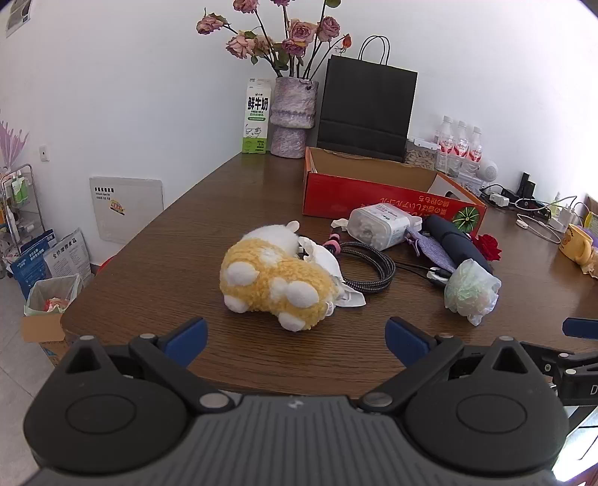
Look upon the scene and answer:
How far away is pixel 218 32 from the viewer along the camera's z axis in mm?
684

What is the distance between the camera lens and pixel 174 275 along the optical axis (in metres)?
0.28

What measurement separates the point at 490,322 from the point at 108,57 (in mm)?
1368

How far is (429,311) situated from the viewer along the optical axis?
26.9 centimetres

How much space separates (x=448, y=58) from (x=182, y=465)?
1.04 metres

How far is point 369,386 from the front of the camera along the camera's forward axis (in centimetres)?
18.9

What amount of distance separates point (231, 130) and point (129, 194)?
1.734ft

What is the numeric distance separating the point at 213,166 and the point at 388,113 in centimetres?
60.5

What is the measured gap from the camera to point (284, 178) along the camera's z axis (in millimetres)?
601

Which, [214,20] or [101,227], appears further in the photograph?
[101,227]

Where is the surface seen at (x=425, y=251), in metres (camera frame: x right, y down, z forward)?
(0.167, 0.001, 0.336)

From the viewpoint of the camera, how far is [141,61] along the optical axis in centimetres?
73.2

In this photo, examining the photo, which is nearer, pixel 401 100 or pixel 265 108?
pixel 401 100

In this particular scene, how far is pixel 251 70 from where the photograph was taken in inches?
29.58

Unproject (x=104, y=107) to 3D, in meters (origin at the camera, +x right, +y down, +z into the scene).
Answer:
(-0.779, -0.577, 0.824)

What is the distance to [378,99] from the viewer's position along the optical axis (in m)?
0.67

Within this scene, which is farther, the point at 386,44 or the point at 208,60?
the point at 208,60

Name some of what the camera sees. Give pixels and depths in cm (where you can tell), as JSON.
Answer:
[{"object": "coiled black braided cable", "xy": [368, 267]}, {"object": "crumpled white tissue", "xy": [329, 265]}, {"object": "fluffy yellow-and-white plush toy", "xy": [273, 279], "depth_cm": 21.7}, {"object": "white translucent plastic case", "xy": [381, 222], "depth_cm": 33.6}, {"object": "dark wood-grain table", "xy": [179, 239], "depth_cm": 33.7}]
